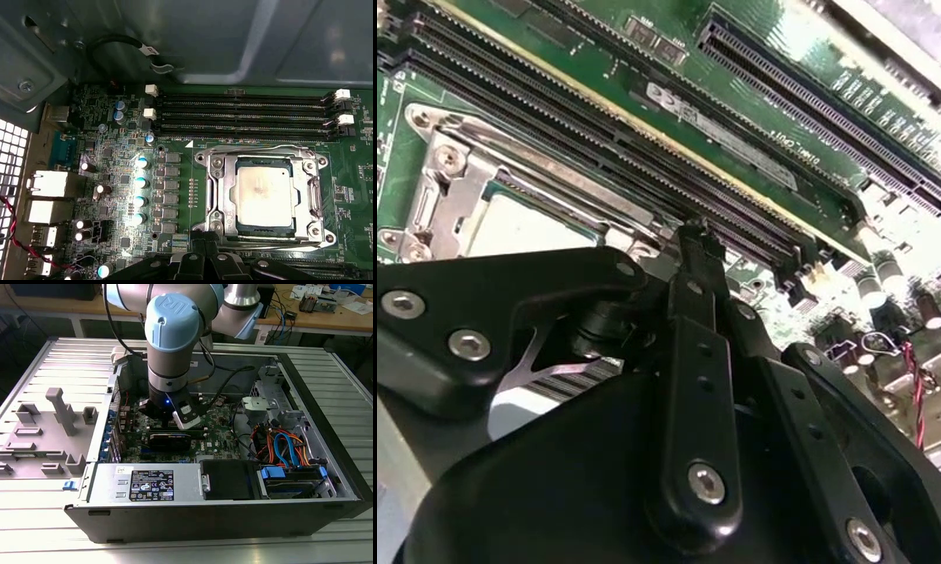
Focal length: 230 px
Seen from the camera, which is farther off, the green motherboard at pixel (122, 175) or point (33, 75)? The green motherboard at pixel (122, 175).
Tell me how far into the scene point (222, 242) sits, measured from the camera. 6.4 inches.
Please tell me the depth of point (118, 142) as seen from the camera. 7.4 inches.
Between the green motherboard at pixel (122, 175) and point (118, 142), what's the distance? 1.1 inches.
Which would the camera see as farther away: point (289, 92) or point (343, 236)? Point (289, 92).
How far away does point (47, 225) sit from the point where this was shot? 6.3 inches.
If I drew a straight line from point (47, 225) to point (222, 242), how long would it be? 4.9 inches.
